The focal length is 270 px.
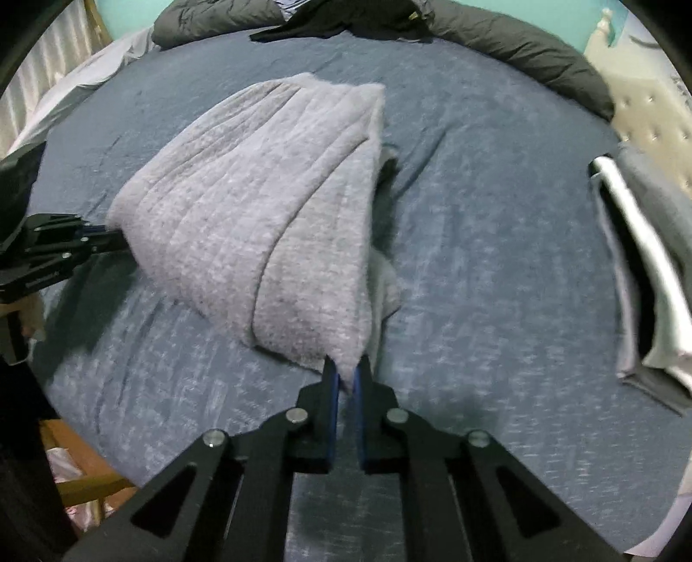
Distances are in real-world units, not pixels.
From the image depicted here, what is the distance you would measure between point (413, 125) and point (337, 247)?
0.814 feet

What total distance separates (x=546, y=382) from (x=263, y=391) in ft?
0.604

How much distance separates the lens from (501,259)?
0.184m

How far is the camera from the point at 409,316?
15.8cm

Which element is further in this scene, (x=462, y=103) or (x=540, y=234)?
(x=462, y=103)

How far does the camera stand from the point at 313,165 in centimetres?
14.1

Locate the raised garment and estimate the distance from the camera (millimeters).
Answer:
(242,208), 132 millimeters

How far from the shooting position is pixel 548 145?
290mm

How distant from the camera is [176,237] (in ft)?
0.428

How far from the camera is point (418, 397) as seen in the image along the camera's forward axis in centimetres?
13.6

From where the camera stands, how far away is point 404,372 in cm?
14.2

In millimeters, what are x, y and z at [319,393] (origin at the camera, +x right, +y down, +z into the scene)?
(-9, 35, 93)

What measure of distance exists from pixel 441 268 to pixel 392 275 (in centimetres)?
4.1

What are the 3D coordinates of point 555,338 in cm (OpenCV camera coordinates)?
(15.8, 3.1, 15.3)

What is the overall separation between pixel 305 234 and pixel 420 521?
121mm

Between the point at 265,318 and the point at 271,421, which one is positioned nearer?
the point at 271,421

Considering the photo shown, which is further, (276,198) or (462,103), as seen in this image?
(462,103)

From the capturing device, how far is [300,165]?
14.2 centimetres
